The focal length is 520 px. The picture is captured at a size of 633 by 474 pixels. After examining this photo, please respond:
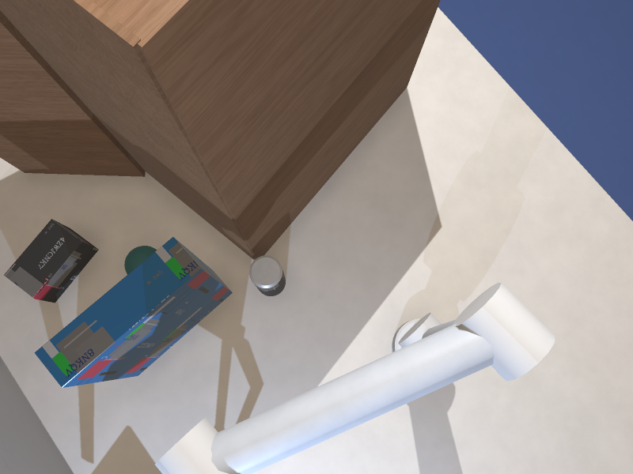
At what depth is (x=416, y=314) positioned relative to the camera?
0.941 meters

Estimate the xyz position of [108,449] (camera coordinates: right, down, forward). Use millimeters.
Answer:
(-355, 362, 882)

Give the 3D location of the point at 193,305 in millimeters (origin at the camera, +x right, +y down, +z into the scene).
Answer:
(-188, 105, 791)

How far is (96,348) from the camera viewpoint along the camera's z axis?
2.083 ft

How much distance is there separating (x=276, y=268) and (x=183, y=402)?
30.2 centimetres

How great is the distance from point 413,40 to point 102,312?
0.602 metres

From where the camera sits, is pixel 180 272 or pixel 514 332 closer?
pixel 514 332

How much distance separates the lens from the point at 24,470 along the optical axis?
4.272 feet

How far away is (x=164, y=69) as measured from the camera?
1.007 ft

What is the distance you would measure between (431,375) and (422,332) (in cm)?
25.0

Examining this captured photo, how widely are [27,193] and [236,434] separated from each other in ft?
2.228

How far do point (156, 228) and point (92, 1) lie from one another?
28.12 inches

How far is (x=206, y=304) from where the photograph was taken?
2.815 ft

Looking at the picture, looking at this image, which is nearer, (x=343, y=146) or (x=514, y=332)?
(x=514, y=332)

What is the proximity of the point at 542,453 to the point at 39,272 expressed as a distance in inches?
35.95

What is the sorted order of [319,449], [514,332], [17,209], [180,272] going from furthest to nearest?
[17,209]
[319,449]
[180,272]
[514,332]

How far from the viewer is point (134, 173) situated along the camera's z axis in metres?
0.965

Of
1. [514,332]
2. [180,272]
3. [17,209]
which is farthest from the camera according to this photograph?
[17,209]

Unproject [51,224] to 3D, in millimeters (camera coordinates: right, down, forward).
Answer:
(-455, -21, 889)

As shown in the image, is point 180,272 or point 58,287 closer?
point 180,272

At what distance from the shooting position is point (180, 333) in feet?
2.921

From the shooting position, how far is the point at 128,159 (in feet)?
2.930

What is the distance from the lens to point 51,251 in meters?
0.879
